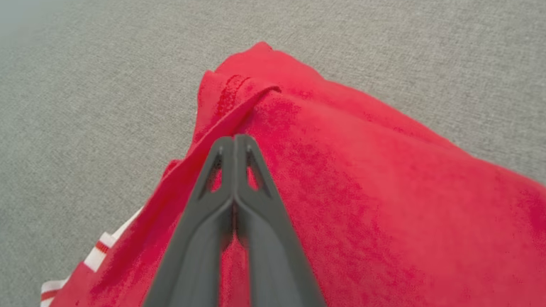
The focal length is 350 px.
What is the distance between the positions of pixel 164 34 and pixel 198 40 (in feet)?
0.125

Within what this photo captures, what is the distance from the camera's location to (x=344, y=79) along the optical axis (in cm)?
20.2

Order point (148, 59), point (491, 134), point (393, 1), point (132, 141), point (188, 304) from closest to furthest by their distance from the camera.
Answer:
1. point (188, 304)
2. point (491, 134)
3. point (132, 141)
4. point (393, 1)
5. point (148, 59)

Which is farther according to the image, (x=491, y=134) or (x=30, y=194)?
(x=30, y=194)

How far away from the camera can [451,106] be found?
17.8 centimetres

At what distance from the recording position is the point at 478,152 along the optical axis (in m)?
0.162

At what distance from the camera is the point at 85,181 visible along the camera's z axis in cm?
20.6

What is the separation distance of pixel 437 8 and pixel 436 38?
0.100 feet

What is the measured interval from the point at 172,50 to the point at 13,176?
148 millimetres

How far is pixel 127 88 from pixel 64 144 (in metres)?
0.060

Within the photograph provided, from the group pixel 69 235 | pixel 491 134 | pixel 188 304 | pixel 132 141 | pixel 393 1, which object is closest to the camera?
pixel 188 304

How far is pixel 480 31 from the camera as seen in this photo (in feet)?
0.673

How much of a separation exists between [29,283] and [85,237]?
42 millimetres

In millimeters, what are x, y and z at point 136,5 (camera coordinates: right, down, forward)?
(-137, -150, 327)

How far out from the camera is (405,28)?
219mm

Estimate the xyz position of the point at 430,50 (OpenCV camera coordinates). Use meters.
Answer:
(0.087, -0.058, 0.203)

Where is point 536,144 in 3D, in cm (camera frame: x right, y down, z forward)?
(10.8, -0.4, 15.9)

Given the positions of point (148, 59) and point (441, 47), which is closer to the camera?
point (441, 47)

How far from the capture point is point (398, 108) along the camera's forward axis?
0.184m

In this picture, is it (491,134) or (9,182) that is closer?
(491,134)

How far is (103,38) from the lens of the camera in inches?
11.83

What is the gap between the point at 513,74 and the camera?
0.183m
